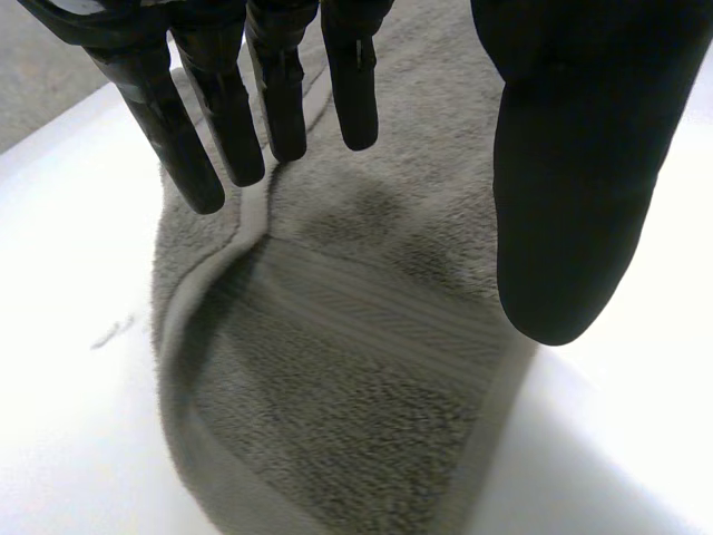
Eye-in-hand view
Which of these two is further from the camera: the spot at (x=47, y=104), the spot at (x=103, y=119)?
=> I think the spot at (x=47, y=104).
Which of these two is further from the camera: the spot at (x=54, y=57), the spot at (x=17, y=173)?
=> I think the spot at (x=54, y=57).
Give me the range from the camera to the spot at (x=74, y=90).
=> It's roughly 632 mm from the lens.
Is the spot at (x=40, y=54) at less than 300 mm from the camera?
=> no
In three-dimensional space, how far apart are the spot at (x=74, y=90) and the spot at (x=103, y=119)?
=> About 156 mm apart.
